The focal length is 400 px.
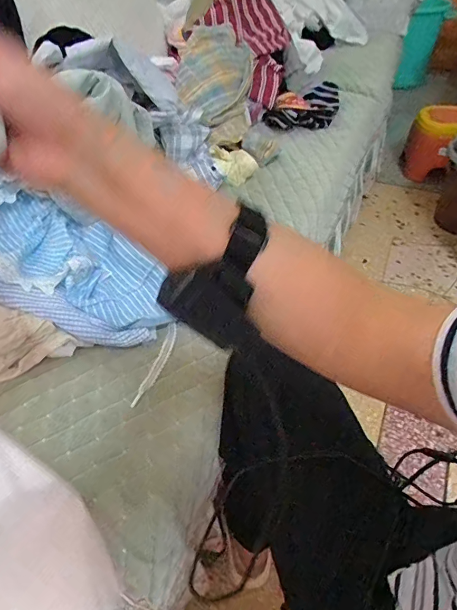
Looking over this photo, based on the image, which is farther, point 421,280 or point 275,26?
point 421,280

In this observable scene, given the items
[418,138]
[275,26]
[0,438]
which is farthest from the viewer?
[418,138]

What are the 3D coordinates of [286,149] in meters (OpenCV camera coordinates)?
(0.145, -0.387, 0.994)

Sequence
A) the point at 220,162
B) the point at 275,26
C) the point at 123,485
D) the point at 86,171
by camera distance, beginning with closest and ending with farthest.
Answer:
the point at 86,171, the point at 123,485, the point at 220,162, the point at 275,26

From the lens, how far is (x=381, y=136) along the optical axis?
1361mm

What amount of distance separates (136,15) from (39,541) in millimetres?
1246

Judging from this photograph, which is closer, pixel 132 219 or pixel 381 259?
pixel 132 219

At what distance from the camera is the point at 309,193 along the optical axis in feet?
3.041

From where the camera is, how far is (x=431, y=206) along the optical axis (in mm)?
1439

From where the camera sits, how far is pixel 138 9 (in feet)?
3.625

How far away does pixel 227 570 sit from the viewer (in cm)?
78.3

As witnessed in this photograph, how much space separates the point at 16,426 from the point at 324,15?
153.2 centimetres

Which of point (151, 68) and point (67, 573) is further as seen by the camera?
point (151, 68)

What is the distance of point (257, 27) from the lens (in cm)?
111.6

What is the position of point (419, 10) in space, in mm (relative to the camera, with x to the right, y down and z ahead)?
(673, -1035, 1404)

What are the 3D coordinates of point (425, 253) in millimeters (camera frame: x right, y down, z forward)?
(685, -179, 1386)

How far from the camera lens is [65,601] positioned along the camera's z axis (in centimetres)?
33.3

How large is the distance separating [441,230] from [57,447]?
140.6 cm

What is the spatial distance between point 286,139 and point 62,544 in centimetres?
97.6

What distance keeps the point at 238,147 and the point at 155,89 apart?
252 mm

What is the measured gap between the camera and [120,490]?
1.626ft

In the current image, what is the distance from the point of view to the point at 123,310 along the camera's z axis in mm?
659

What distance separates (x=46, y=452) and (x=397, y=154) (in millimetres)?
1482
